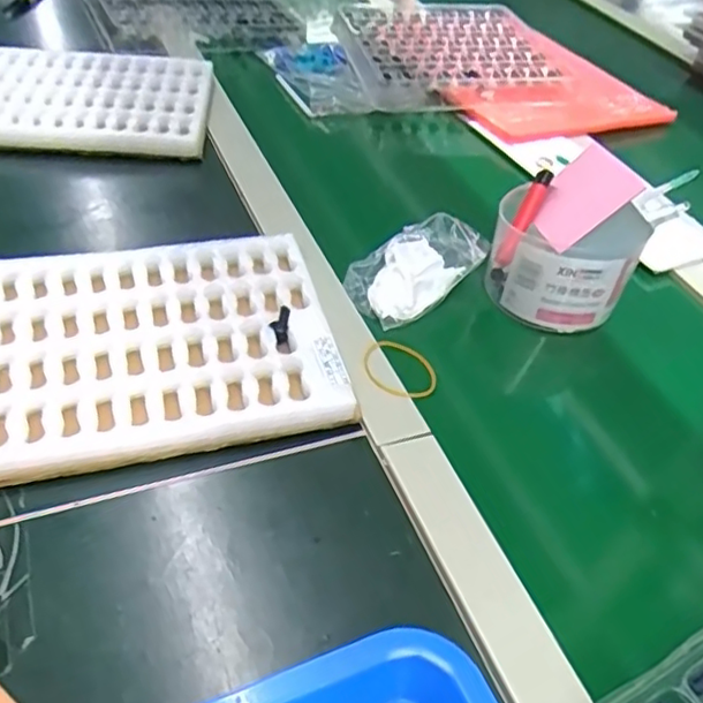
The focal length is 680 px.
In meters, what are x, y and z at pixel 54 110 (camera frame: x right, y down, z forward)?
(-0.286, -0.232, 0.664)

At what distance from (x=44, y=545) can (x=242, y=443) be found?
0.416ft

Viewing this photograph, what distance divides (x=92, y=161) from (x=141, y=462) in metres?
0.377

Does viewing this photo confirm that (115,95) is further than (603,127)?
No

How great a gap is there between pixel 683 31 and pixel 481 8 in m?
0.278

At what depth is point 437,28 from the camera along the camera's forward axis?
2.962ft

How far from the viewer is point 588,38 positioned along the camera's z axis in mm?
1020

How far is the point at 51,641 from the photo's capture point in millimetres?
333

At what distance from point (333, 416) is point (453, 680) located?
180 millimetres

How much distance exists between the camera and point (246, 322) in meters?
0.483

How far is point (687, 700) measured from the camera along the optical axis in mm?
322

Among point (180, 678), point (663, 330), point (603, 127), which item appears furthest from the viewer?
point (603, 127)

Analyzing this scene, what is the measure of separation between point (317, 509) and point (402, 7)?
0.761 metres

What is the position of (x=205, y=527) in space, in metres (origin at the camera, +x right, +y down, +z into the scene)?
(-0.085, 0.102, 0.391)

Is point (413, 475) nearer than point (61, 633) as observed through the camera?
No

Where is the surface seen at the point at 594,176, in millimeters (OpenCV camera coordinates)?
(183, -132, 530)

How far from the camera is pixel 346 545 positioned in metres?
0.390

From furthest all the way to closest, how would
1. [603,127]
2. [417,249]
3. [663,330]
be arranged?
[603,127] > [663,330] > [417,249]

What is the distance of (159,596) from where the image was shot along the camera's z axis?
0.355 m

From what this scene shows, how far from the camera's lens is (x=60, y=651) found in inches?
12.99

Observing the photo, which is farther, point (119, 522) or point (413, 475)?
point (413, 475)

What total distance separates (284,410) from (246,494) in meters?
0.058

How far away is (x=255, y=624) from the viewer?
0.351 m
